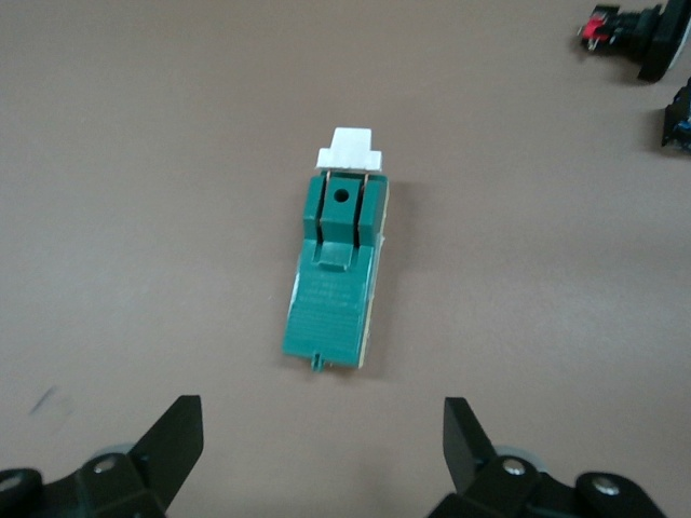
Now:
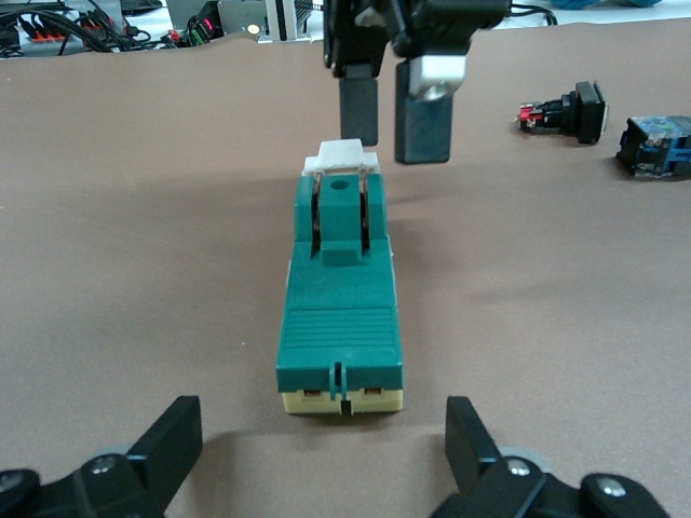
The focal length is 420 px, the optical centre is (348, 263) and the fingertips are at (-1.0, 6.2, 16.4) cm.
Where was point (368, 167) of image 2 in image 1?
[370, 171]
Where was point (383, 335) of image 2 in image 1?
[350, 339]
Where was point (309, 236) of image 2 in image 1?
[314, 236]
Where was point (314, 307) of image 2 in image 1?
[309, 306]
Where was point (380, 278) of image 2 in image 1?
[358, 288]
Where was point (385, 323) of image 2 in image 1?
[353, 329]
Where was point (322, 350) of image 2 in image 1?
[309, 342]
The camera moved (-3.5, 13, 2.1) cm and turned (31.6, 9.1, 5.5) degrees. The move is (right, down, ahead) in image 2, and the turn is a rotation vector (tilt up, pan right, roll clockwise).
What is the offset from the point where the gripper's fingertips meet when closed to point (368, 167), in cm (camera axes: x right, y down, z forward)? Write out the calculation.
In image 1: (370, 171)
Lens distortion: small
Corrected for the turn = (370, 171) rotated by (-31.6, -9.1, -5.5) degrees = (303, 412)
Shift in y = 412 - 167 = 245 px
Pixels from centre = 412 - 263 = 149 px
Depth = (focal length · move down - pixels from centre · move ahead) / shift = (420 · 13 - 149 · 2.1) / 245 = (5460 - 312.9) / 245 = 5147.1 / 245 = 21.0 cm
Right of the camera = (x - centre x) · depth / focal length = (368 - 348) · 21.0 / 420 = 1.0 cm
Down from the camera = (y - centre y) · depth / focal length = (167 - 263) · 21.0 / 420 = -4.8 cm
From the fingertips = (right, down, depth) - fingertips = (1.0, -4.8, 21.0) - (-1.0, 6.2, 16.4) = (2.0, -11.0, 4.6) cm
Between the fingers? no
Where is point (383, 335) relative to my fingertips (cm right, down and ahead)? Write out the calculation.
In image 1: (350, 339)
Lens distortion: small
Corrected for the turn = (350, 339) rotated by (-31.6, -9.1, -5.5) degrees = (294, 646)
Shift in y = 646 - 335 = 311 px
Pixels from centre = 646 - 263 = 383 px
Depth = (focal length · move down - pixels from centre · move ahead) / shift = (420 · 13 - 383 · 2.1) / 311 = (5460 - 804.3) / 311 = 4655.7 / 311 = 15.0 cm
Right of the camera = (x - centre x) · depth / focal length = (383 - 348) · 15.0 / 420 = 1.2 cm
Down from the camera = (y - centre y) · depth / focal length = (335 - 263) · 15.0 / 420 = 2.6 cm
From the fingertips = (right, down, depth) - fingertips = (1.2, 2.6, 15.0) - (-1.0, 6.2, 16.4) = (2.2, -3.6, -1.4) cm
Between the fingers? no
